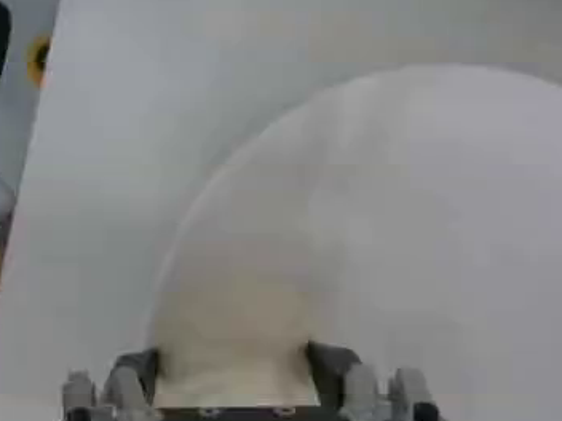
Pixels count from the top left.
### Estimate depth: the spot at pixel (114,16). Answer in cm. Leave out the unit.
27.6

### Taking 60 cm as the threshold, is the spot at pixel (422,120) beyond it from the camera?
nope

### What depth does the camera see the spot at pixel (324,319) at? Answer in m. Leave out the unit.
0.257

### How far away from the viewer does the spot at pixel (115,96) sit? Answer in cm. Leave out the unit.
26.8

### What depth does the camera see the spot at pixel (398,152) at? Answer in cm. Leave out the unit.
26.9

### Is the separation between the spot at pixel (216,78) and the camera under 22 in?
yep

